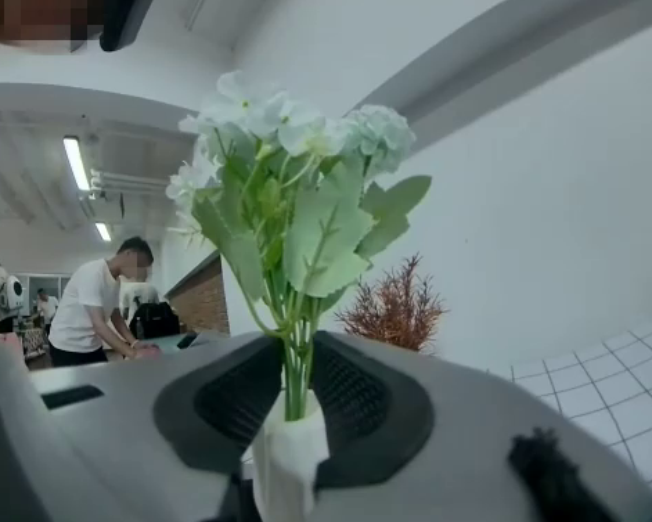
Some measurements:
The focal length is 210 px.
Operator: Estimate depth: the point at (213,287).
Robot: 201.6 cm.
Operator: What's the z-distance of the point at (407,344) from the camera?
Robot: 40.2 cm.
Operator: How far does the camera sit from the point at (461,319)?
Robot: 51.3 cm.
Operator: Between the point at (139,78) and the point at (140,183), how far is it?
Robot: 242.9 cm.
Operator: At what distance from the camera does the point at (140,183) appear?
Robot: 233.7 cm.
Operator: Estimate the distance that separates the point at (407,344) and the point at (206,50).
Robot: 225.7 cm.
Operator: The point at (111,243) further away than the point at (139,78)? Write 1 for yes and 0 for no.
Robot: 1
